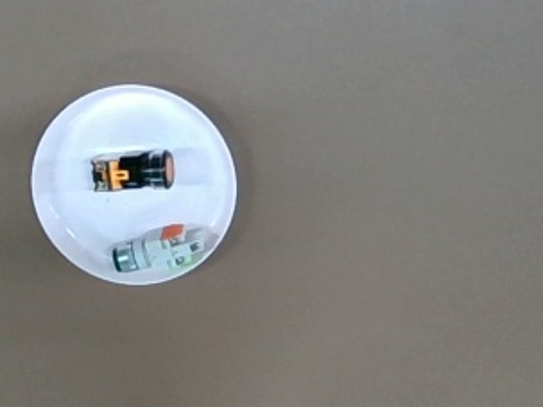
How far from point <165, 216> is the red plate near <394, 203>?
This photo doesn't show any red plate.
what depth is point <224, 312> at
26.3 in
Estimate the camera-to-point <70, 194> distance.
24.6 in
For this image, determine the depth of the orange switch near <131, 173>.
24.0 in
